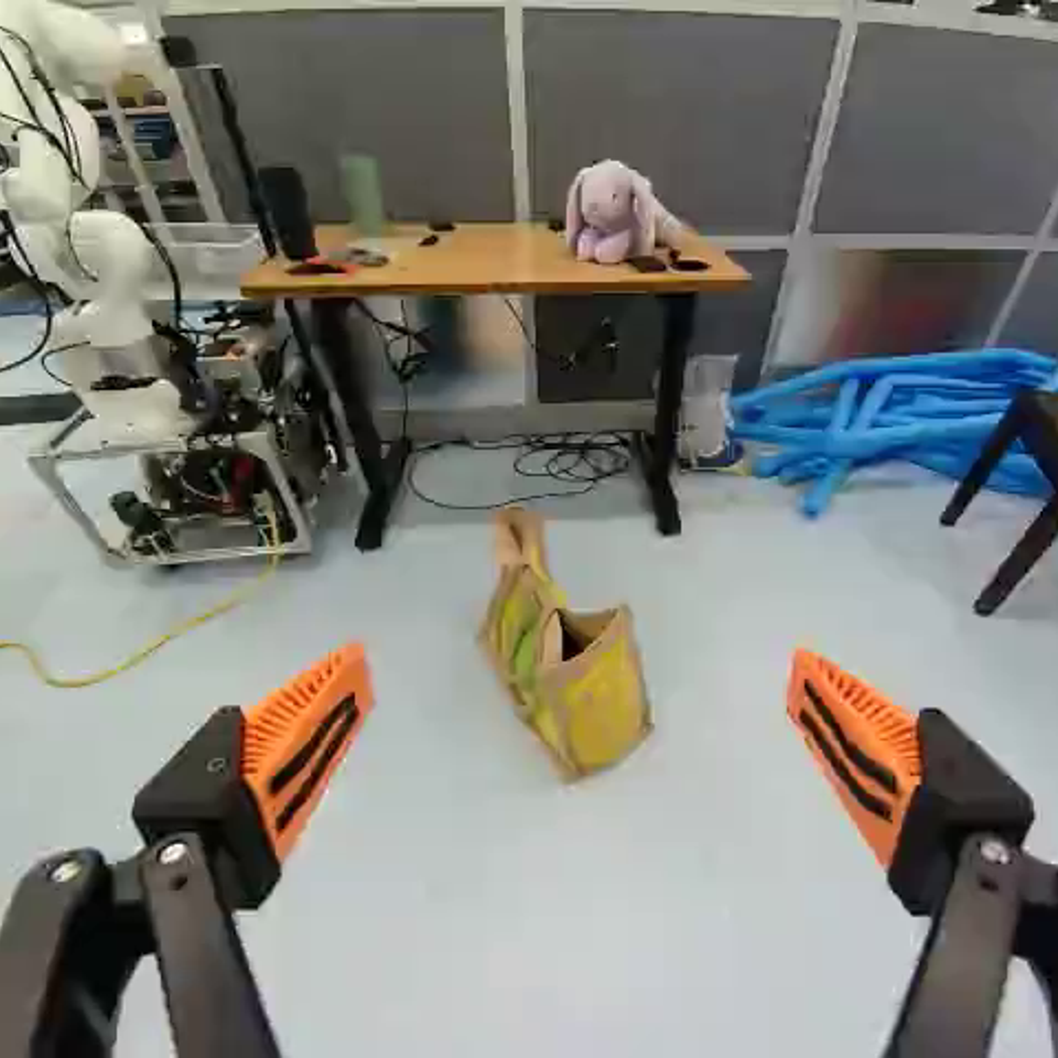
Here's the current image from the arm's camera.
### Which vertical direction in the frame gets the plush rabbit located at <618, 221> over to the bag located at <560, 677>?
down

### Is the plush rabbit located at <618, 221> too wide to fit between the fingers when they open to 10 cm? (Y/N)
Y

